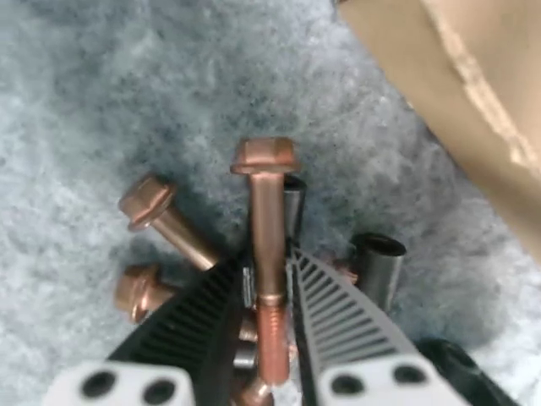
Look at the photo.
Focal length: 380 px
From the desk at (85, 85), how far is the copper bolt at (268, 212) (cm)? About 6.3 cm.
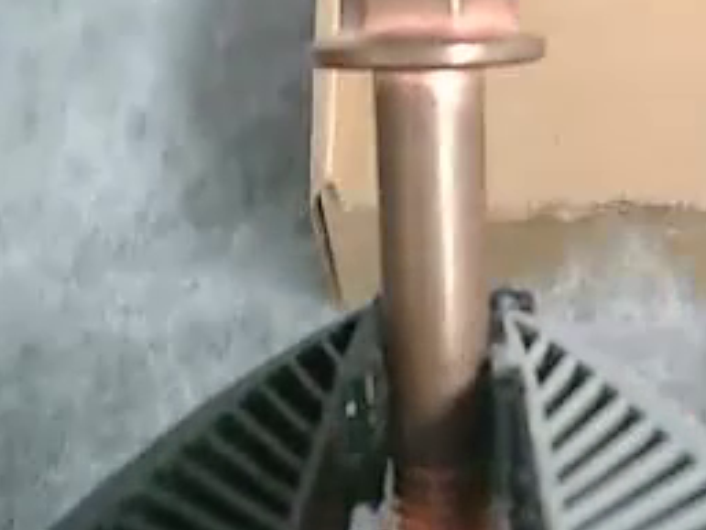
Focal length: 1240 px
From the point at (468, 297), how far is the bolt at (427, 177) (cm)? About 1.3 cm.
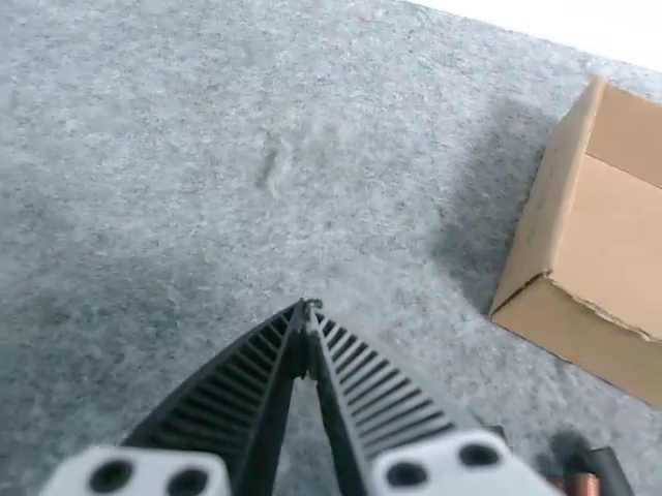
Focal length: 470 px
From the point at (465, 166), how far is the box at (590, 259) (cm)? About 8.2 cm.
